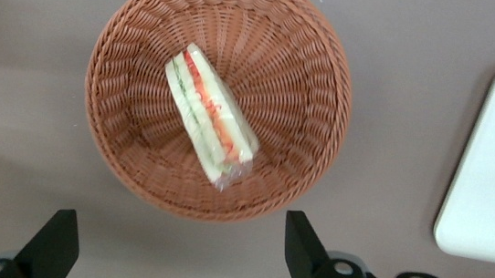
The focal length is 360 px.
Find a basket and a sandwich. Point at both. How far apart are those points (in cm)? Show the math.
Basket: pixel (300, 43), depth: about 40.1 cm
Sandwich: pixel (210, 115), depth: about 35.2 cm
Gap in the image plane: about 12.9 cm
Depth gap = 40.1 - 35.2 = 4.9 cm
Distance = sqrt(gap in the image plane^2 + depth gap^2) = sqrt(12.9^2 + 4.9^2) = 13.8 cm
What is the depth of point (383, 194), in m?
0.47
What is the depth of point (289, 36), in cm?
40.7
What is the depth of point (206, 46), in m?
0.41
